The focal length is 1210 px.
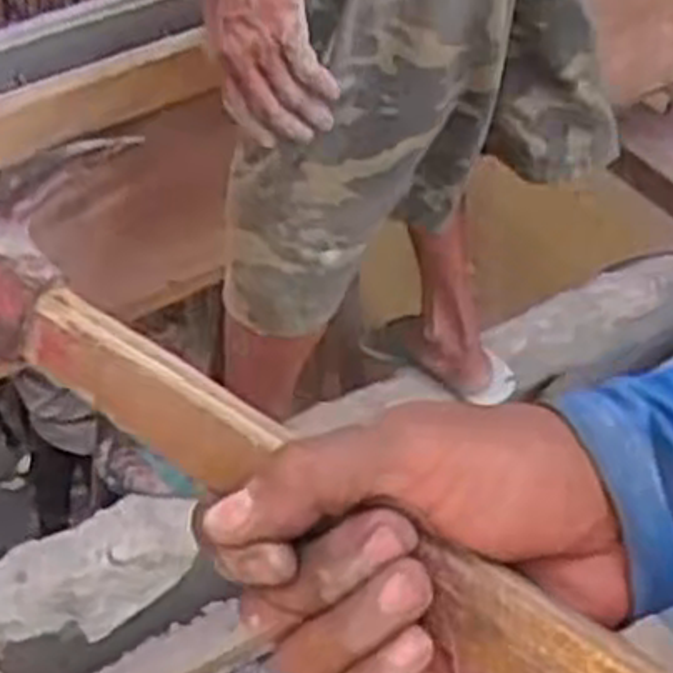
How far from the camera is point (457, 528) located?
0.324 metres

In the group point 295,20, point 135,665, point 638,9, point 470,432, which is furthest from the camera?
point 638,9

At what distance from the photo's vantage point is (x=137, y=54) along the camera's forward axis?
1353 mm

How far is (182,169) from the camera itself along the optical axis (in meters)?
1.394

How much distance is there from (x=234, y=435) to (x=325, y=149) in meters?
0.741

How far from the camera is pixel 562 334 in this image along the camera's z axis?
1661 mm

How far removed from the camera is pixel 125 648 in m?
1.411

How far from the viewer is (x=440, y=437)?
32.8cm

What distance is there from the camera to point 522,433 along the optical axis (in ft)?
1.097

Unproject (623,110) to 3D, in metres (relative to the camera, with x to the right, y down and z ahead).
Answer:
(0.439, -0.343, 1.877)

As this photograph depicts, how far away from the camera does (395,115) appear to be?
1052mm

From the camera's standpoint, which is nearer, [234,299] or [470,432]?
[470,432]

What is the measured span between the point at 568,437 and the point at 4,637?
45.52 inches

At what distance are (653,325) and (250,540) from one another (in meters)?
1.440

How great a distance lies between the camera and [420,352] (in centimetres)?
159.8

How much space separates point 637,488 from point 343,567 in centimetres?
8.6

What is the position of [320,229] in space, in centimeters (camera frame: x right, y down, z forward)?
(-1.4, -9.8, 112.0)

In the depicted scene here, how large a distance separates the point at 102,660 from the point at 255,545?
45.19 inches

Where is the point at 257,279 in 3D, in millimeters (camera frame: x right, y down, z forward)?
(-76, -55, 1174)

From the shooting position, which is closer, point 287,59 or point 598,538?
point 598,538

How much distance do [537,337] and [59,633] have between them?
2.419 ft

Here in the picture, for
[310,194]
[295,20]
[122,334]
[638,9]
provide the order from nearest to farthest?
[122,334]
[295,20]
[310,194]
[638,9]

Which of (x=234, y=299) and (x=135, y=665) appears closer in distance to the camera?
(x=234, y=299)
